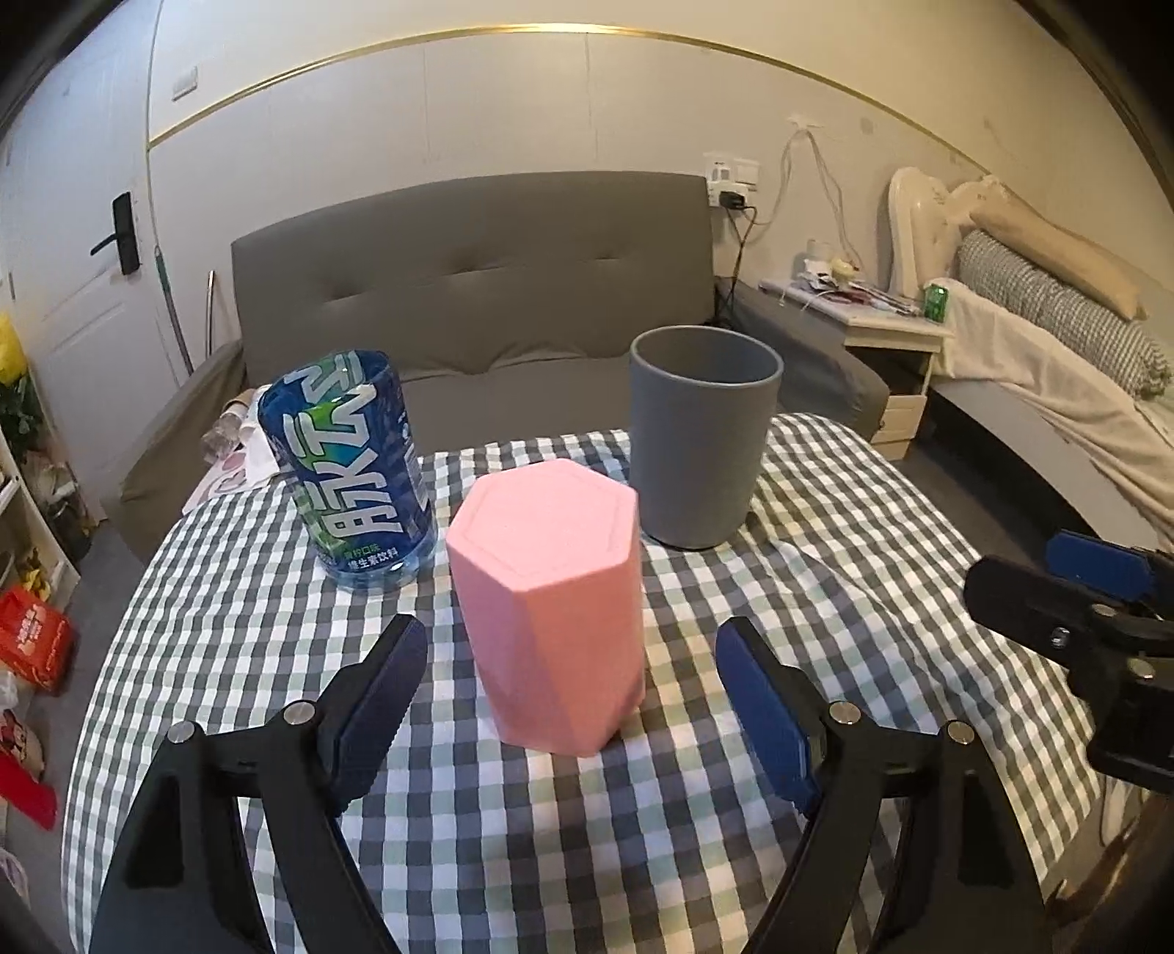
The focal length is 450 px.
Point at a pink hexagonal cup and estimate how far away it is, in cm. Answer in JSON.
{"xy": [544, 541], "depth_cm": 11.0}
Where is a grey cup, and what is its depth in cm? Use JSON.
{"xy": [703, 385], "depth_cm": 16.8}
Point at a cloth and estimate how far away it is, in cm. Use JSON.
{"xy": [658, 842], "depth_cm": 12.1}
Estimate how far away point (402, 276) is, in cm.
84.3
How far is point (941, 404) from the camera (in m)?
1.126
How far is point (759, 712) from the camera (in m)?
0.081
